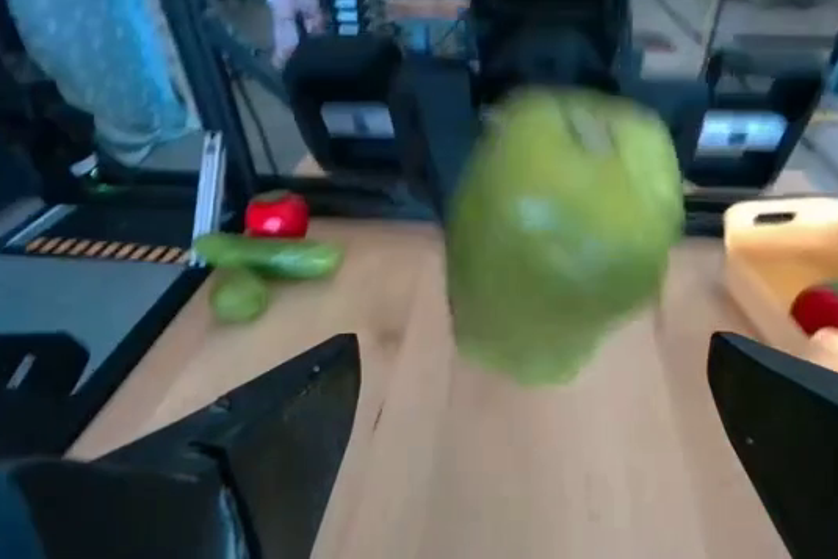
**Question:** Which way, left or right, should the red tomato near 279,209 be dragged across the image to reach the orange basket near 804,243?
**Answer:** Right.

**Question:** For grasp planning: is the width of the red tomato near 279,209 less than 2.8 centimetres? True or false?
**Answer:** False.

